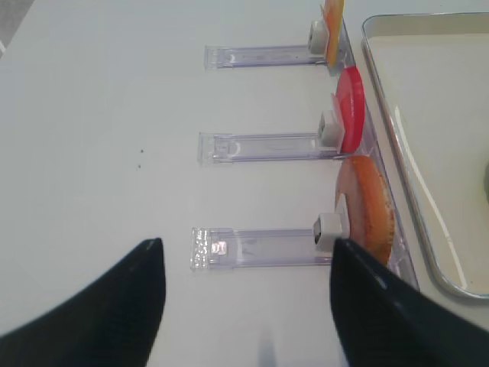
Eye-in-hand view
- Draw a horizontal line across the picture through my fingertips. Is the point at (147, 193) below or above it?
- The point at (147, 193) appears above the fingertips in the picture.
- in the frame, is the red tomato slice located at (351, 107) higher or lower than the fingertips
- The red tomato slice located at (351, 107) is higher in the frame.
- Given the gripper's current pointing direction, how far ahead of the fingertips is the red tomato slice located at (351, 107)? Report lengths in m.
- That'd be 0.229 m.
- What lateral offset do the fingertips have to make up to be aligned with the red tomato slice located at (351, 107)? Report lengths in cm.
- Around 9.6 cm to the right.
